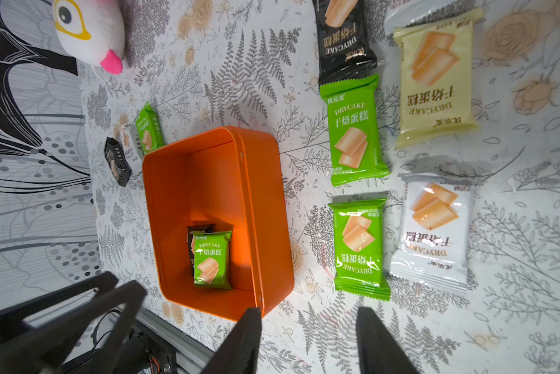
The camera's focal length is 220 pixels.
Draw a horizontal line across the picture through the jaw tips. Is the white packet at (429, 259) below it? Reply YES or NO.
NO.

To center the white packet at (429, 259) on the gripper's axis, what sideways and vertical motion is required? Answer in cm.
Right: 9.2 centimetres, down: 2.8 centimetres.

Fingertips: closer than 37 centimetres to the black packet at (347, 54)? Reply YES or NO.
YES.

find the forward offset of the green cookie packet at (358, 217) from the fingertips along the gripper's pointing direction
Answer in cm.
10.0 centimetres.

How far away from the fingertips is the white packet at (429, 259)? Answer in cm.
11.8 centimetres.

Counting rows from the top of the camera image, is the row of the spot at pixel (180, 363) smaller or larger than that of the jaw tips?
Larger.

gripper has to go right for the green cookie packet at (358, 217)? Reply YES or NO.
YES.

